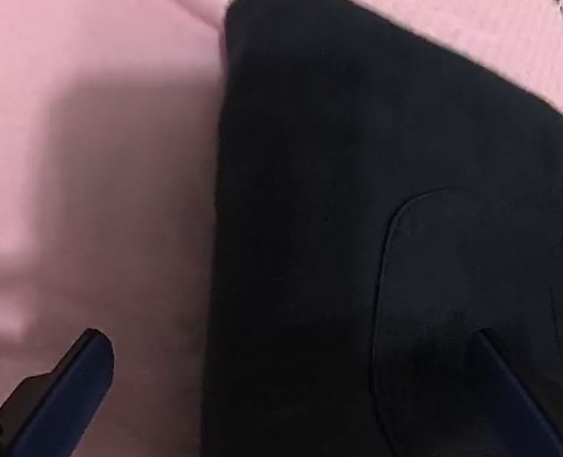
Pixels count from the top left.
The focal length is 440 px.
When the point at (132, 238) and the point at (346, 221) are compared by camera distance, the farther is the point at (132, 238).
The z-distance from the camera to the point at (468, 30) is 21.1 centimetres.
The point at (313, 333) has a depth from the camera of 10.9 centimetres.
For the point at (188, 236) versus the point at (233, 256), the deeper object is the point at (188, 236).
The straight-line distance between the point at (233, 256) and the point at (417, 430) is 7.0 centimetres.
The depth of the point at (417, 430) is 10.7 centimetres.
